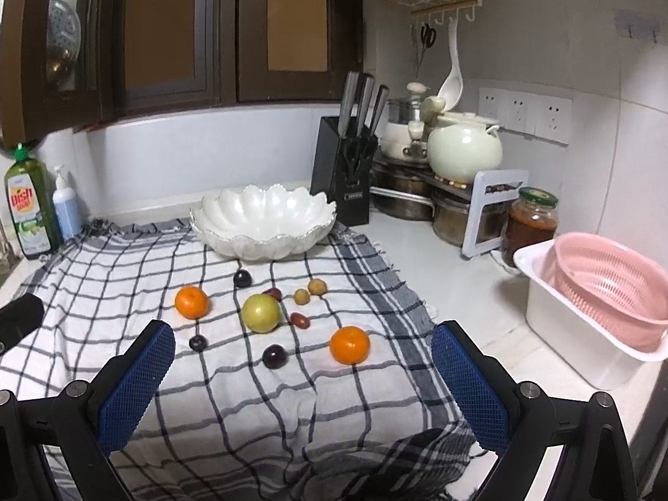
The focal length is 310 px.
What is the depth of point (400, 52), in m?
0.731
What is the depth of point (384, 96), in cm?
52.8
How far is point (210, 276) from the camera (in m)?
0.495
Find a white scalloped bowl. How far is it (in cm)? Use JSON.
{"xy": [254, 223], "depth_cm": 67.2}
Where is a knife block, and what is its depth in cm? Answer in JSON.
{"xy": [345, 184], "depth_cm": 64.4}
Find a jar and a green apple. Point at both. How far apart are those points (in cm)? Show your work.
Jar: pixel (532, 214), depth ~ 44.3 cm
Green apple: pixel (260, 310), depth ~ 36.3 cm
Difference in the image plane ~ 46.6 cm
Depth difference = 44.3 - 36.3 = 8.0 cm
Distance = sqrt(difference in the image plane**2 + depth difference**2) = sqrt(46.6**2 + 8.0**2) = 47.3 cm
